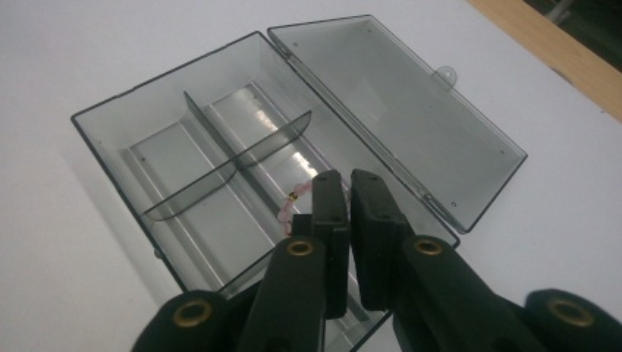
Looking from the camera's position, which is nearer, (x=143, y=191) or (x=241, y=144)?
(x=143, y=191)

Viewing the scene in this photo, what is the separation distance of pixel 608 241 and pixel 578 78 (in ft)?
0.547

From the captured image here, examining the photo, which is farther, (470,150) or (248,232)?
(470,150)

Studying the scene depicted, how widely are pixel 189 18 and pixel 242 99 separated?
9.8cm

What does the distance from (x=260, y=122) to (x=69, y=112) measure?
13.1 cm

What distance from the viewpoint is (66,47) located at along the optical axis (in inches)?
9.47

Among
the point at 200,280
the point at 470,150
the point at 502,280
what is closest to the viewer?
the point at 200,280

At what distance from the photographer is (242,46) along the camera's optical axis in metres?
0.208

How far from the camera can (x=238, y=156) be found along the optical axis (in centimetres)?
19.3

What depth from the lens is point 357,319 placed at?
7.23 inches

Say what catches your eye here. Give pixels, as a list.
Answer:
- short pink bead string (288, 207)

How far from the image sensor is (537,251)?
22.0 centimetres

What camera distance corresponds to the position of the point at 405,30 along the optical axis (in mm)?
297

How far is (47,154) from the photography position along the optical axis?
20.4 centimetres

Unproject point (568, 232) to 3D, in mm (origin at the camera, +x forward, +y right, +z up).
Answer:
(229, 186, -41)

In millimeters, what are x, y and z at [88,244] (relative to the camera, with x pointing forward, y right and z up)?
(185, -130, -40)

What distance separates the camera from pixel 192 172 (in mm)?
211

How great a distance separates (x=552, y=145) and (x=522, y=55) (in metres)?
0.100
